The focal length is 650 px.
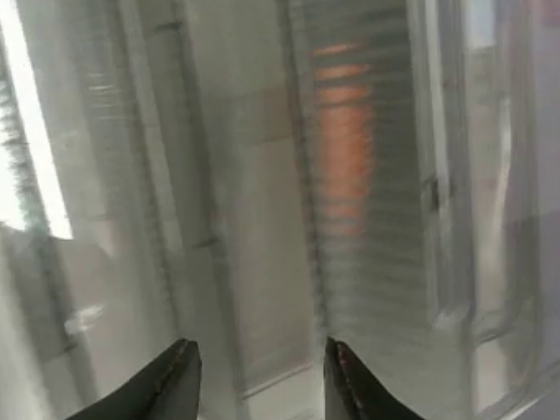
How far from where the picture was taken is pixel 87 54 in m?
0.24

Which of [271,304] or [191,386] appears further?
[271,304]

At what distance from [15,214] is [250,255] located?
0.10 meters

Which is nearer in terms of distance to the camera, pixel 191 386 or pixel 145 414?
pixel 145 414

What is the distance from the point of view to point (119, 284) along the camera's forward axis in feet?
0.84

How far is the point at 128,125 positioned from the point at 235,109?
0.05 metres

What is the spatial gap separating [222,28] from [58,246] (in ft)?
0.36

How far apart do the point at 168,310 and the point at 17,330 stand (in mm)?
61

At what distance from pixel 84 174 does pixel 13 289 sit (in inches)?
1.95

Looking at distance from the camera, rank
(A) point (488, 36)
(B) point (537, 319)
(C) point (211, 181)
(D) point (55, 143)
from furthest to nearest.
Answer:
(B) point (537, 319)
(A) point (488, 36)
(C) point (211, 181)
(D) point (55, 143)

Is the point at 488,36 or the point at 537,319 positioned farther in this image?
the point at 537,319

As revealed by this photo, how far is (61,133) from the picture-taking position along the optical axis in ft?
0.78

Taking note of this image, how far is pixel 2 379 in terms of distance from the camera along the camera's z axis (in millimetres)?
231

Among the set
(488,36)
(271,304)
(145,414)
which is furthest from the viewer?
(488,36)

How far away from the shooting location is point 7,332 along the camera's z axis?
0.759 ft

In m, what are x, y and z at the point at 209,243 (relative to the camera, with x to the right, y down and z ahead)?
(-0.030, 0.015, 0.276)

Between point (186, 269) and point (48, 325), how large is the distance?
0.197 feet

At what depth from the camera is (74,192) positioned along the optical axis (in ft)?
0.80

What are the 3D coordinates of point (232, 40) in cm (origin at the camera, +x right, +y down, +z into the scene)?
(-2.0, -6.9, 27.5)

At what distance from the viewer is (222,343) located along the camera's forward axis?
284 millimetres

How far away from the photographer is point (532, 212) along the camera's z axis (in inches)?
13.21

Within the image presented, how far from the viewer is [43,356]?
9.43 inches

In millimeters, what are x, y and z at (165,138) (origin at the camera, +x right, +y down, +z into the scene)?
(-46, -28, 262)
